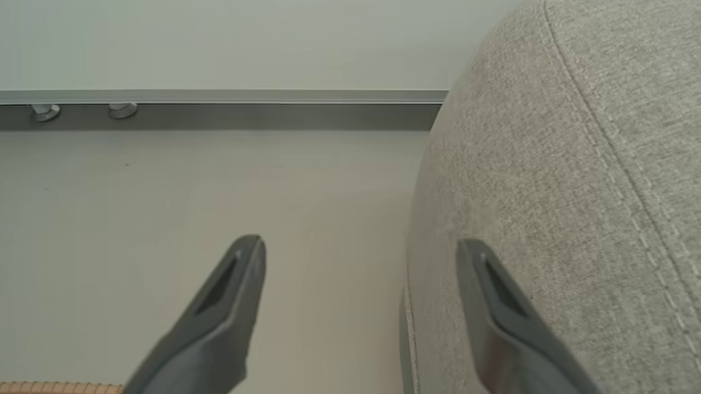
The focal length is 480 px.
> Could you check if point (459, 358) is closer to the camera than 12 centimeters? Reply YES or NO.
NO
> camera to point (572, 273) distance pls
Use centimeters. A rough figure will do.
15 centimeters
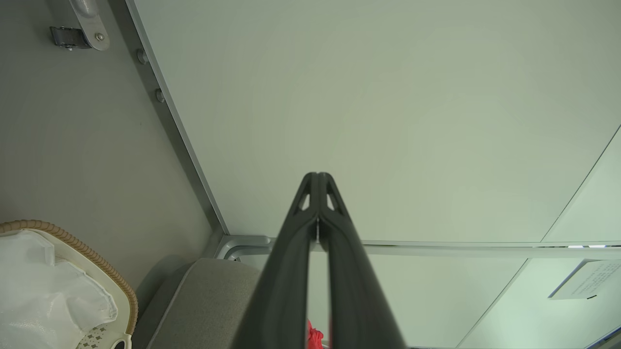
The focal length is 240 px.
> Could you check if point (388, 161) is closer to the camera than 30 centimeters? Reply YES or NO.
NO
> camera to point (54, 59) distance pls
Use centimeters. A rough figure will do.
40 centimeters
